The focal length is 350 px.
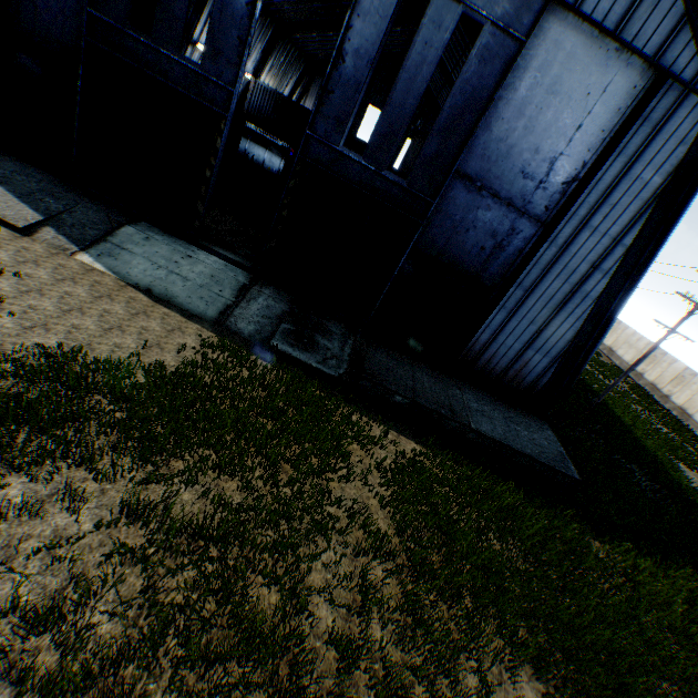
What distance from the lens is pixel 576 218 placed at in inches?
448

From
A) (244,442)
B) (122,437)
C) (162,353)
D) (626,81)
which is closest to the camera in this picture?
(122,437)

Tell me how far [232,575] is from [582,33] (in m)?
14.8

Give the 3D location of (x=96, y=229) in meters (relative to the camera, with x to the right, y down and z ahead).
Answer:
(-7.98, -3.76, 11.24)

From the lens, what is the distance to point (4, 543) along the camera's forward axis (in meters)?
4.69

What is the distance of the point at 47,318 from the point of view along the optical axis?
8.03m

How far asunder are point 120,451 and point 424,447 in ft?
23.3

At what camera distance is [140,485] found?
600 centimetres

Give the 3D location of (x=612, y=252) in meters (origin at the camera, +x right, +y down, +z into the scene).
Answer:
(8.69, -3.19, 11.70)

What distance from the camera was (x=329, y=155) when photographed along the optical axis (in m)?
11.2

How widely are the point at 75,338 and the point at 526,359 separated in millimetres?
14294

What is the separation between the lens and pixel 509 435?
12.1 meters

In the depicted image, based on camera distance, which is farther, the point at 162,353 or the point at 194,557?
the point at 162,353

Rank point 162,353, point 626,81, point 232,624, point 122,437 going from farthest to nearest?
point 626,81
point 162,353
point 122,437
point 232,624

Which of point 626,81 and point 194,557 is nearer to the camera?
point 194,557

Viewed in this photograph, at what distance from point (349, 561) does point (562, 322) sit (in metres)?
11.2

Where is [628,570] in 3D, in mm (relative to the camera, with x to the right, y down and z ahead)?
(8102, 6414, 10246)

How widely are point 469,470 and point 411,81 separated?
36.9 ft

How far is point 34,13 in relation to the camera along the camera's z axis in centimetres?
1095

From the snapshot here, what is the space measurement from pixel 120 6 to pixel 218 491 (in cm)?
1351

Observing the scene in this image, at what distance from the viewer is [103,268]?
10.5 meters

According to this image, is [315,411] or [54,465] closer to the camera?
[54,465]

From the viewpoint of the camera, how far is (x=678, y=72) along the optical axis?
9506 millimetres
